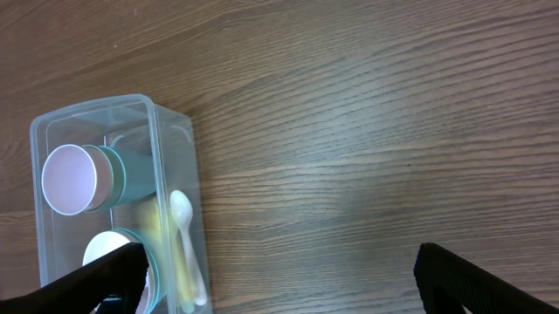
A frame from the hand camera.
**Which side would I find the cup at pixel (x=76, y=175) on relative to my fingers, left or right?**
The lateral correction needed for the cup at pixel (x=76, y=175) is to the left.

**If the end effector travels 10 inches straight along where it's pointed, does it stop short of the cup at pixel (x=76, y=175)? Write 1 for yes and 0 for no.**
0

**What's the lateral misalignment of the white spoon relative to the jaws?**
The side-to-side move that centers the gripper on the white spoon is 5.0 inches to the left.

